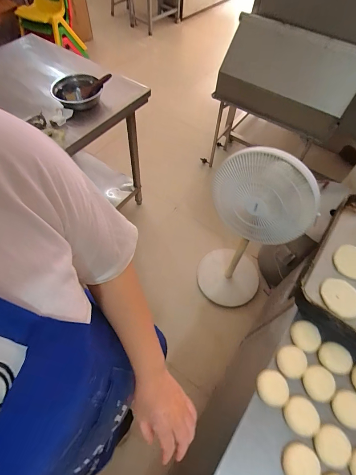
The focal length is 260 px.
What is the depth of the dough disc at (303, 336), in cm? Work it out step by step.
Edge pixels: (305, 320), (305, 353)
Actual span ≈ 7.6 cm
Apparent span = 353 - 320 = 33 px
Distance = focal length × actual span / apparent span = 260 × 7.6 / 33 = 59.9 cm
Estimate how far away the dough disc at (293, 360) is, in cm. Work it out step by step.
Edge pixels: (291, 345), (291, 379)
Actual span ≈ 7.8 cm
Apparent span = 379 - 345 = 34 px
Distance = focal length × actual span / apparent span = 260 × 7.8 / 34 = 59.6 cm
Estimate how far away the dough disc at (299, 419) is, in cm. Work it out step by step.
Edge pixels: (302, 396), (302, 436)
Actual span ≈ 8.3 cm
Apparent span = 436 - 396 = 40 px
Distance = focal length × actual span / apparent span = 260 × 8.3 / 40 = 54.0 cm
